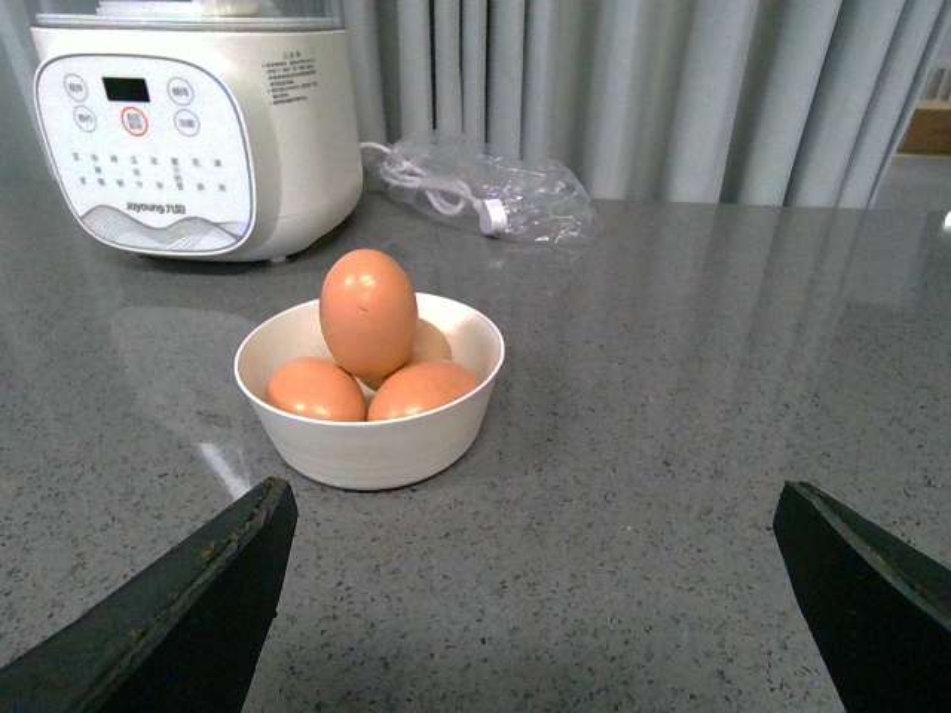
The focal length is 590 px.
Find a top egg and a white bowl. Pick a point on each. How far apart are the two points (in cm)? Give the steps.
Top egg: pixel (369, 312), depth ≈ 24.3 cm
White bowl: pixel (372, 446), depth ≈ 22.6 cm
Gap across the image ≈ 5.3 cm
Depth gap = 24.3 − 22.6 = 1.7 cm
Straight-line distance = √(gap across the image² + depth gap²) = √(5.3² + 1.7²) = 5.6 cm
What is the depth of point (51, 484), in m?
0.256
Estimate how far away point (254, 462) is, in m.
0.270
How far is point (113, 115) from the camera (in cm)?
38.6
